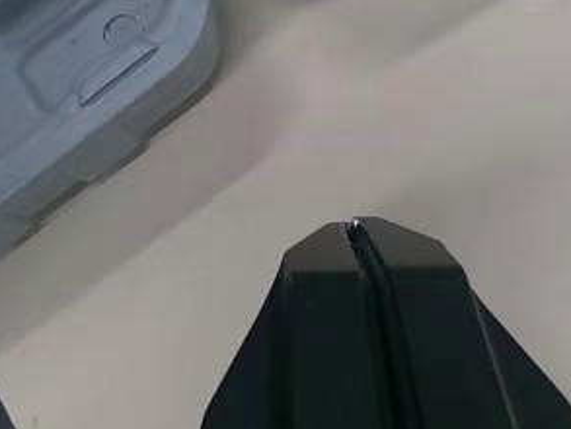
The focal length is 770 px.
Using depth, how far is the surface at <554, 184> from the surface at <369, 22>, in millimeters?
roughly 45 mm
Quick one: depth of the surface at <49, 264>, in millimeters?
About 149 mm.
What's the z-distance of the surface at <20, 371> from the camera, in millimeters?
That's 146 mm.
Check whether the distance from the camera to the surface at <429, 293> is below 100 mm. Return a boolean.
true
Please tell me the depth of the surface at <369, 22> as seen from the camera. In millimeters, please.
It's 143 mm away.
